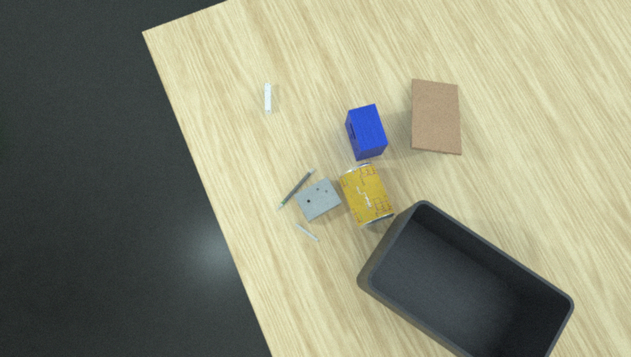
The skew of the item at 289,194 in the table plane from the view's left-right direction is 49 degrees.
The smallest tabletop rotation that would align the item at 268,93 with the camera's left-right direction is 88 degrees.
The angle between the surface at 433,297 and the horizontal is 0 degrees.
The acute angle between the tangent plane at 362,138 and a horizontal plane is 1 degree.
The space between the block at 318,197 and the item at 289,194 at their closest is 0.5 cm.
